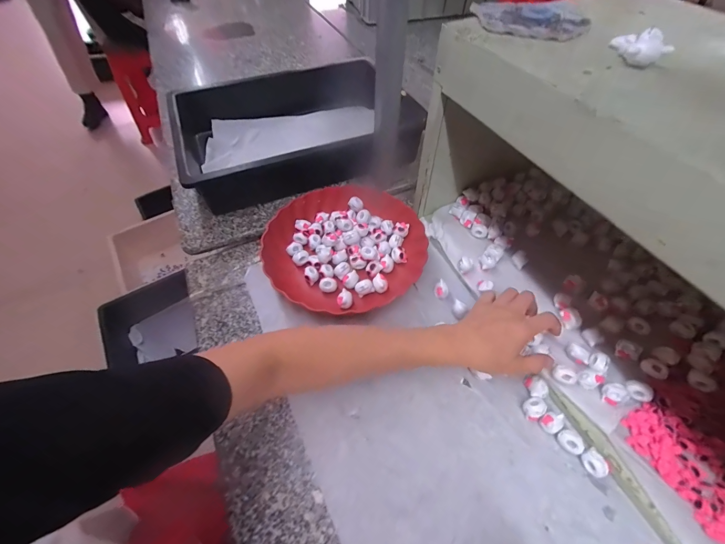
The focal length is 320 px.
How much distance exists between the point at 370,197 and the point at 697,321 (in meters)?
0.49

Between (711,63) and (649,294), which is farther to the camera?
(649,294)

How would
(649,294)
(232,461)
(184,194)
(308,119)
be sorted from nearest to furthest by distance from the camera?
1. (232,461)
2. (649,294)
3. (184,194)
4. (308,119)

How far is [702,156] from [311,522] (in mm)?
439

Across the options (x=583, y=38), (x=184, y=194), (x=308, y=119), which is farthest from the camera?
(x=308, y=119)

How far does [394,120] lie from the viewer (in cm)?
51.7

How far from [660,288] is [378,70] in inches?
19.87

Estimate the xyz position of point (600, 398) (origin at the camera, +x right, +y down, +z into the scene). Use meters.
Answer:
(0.277, 0.148, 0.369)

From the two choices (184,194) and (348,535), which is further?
(184,194)

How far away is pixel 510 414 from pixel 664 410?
0.16m

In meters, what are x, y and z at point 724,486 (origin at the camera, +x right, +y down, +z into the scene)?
(0.360, 0.215, 0.316)

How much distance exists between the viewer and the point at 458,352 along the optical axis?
359 millimetres

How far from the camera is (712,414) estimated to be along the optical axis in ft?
1.14

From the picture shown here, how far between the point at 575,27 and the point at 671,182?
0.678ft

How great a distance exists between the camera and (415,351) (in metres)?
0.35

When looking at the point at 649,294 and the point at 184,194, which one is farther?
the point at 184,194

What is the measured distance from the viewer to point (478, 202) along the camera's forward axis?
53.5cm

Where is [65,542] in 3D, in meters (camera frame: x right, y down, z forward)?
(-0.131, 0.119, 0.139)

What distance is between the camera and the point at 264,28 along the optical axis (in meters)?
1.08

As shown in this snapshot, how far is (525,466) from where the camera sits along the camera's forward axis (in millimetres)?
341

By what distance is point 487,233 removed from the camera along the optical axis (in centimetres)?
50.8

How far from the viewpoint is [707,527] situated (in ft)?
0.98

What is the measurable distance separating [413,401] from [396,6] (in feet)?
1.58
